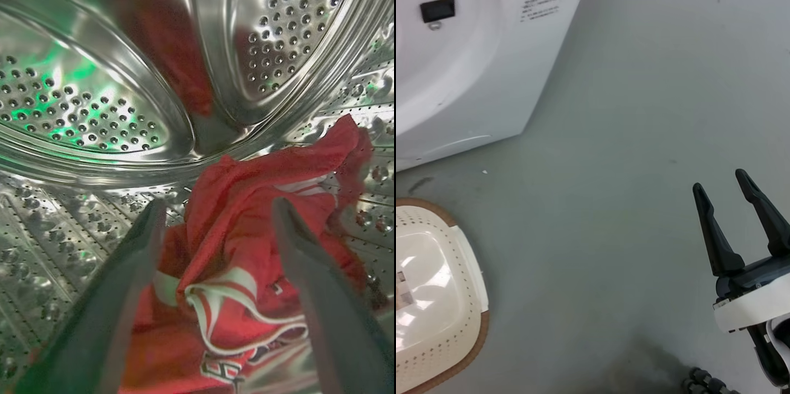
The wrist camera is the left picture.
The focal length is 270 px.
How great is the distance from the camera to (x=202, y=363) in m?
0.136

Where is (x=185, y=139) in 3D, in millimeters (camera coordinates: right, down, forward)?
(-16, -79, 370)

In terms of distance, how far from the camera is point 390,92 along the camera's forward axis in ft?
0.828

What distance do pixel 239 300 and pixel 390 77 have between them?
0.280 metres

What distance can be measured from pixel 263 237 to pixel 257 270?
21mm

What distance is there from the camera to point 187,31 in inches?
10.96

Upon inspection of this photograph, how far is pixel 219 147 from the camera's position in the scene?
387 mm

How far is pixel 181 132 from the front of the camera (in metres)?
0.363

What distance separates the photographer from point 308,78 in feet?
1.092

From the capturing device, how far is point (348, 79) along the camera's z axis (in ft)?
0.995

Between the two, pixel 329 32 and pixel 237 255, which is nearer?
pixel 237 255

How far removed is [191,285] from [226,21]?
0.272 meters

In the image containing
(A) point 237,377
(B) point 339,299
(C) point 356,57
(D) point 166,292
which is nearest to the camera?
(B) point 339,299

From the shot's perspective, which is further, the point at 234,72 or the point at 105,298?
the point at 234,72

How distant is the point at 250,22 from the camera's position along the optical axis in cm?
28.8

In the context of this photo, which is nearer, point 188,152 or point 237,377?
point 237,377

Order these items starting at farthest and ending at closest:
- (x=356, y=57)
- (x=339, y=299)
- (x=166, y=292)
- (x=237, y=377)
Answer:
1. (x=356, y=57)
2. (x=166, y=292)
3. (x=237, y=377)
4. (x=339, y=299)

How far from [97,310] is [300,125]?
0.350 metres

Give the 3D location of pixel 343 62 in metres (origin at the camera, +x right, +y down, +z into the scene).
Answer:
(0.178, -0.164, 0.304)

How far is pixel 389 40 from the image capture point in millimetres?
260

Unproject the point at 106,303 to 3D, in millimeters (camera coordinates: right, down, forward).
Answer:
(-23, 27, 71)

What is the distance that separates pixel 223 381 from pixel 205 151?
11.77 inches

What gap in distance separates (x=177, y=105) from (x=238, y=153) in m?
0.103
